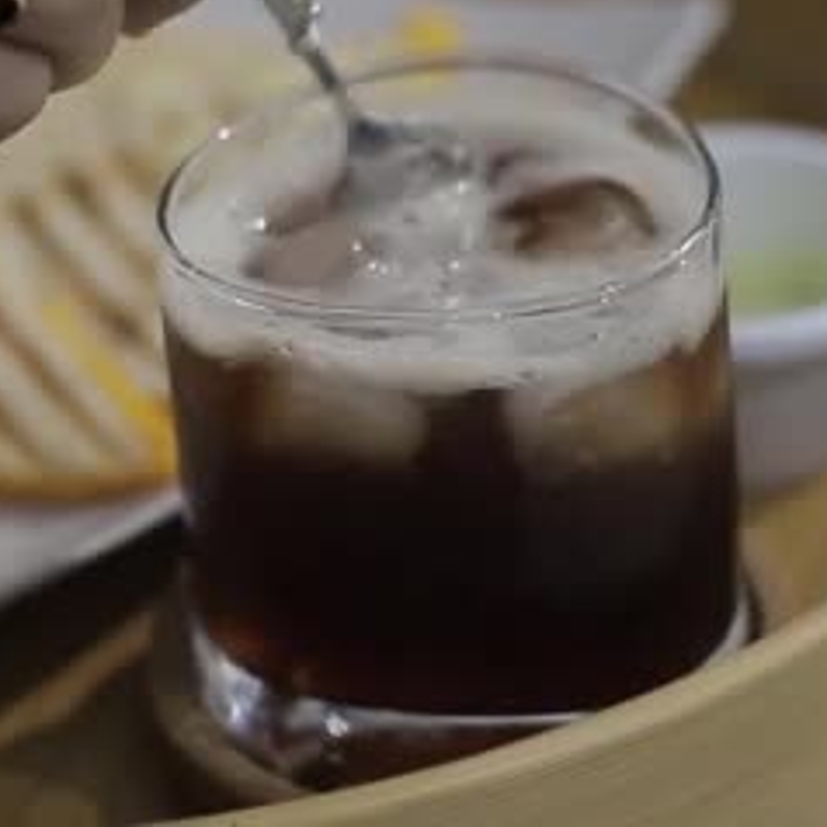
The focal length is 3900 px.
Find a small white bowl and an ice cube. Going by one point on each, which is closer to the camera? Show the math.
Small white bowl: at (818, 286), depth: about 68.2 cm
Ice cube: at (335, 418), depth: about 55.6 cm
Comparison: 55.6 < 68.2
Closer to the camera: ice cube
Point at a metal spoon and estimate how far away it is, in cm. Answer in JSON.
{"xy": [359, 126], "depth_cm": 60.1}
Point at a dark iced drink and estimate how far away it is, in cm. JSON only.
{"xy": [456, 401], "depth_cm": 55.0}
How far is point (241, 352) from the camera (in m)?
0.560
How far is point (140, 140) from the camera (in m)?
0.730
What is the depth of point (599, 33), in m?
0.767
